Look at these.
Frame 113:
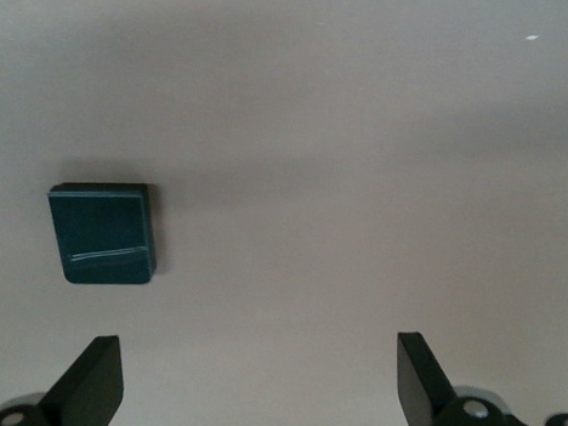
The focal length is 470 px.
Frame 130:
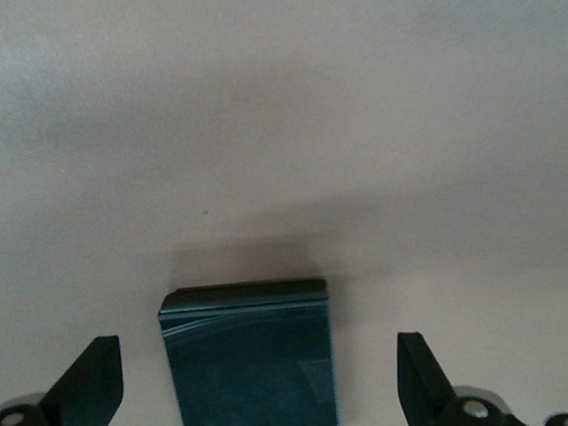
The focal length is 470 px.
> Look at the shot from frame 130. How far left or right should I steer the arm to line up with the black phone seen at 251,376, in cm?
Left: 0.5 cm
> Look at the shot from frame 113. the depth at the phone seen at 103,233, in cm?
35.8 cm
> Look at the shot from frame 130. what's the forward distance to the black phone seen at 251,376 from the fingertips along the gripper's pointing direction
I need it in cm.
3.4 cm
